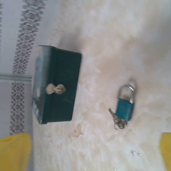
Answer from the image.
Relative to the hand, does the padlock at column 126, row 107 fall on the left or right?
Right.
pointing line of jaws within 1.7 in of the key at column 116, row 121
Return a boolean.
False
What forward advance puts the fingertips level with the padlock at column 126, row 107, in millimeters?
89 mm.
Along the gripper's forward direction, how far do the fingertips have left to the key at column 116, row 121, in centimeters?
10.2 cm.
